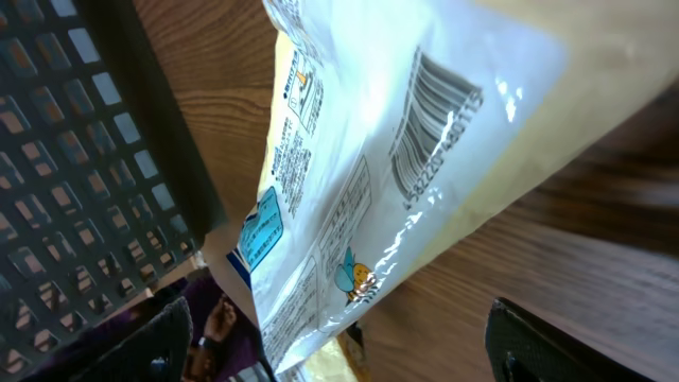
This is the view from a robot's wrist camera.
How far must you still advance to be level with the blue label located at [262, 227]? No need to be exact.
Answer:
3 inches
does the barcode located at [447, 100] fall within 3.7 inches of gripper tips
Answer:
yep
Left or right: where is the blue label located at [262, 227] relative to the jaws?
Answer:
left
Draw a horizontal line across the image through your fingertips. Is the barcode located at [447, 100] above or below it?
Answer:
above
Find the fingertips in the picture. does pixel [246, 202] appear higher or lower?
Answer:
higher
